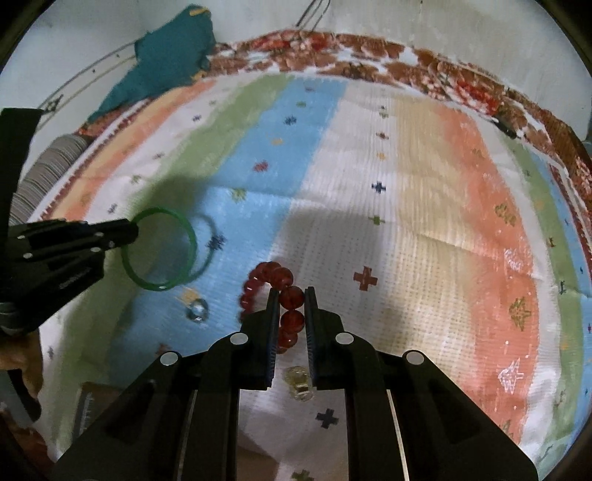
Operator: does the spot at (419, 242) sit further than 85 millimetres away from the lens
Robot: Yes.
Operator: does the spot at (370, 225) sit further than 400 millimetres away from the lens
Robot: No.
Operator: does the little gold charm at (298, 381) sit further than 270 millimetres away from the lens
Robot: No.
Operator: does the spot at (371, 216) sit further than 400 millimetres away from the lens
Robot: No.
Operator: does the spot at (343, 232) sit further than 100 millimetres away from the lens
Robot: Yes.
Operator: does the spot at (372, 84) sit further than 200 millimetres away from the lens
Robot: Yes.
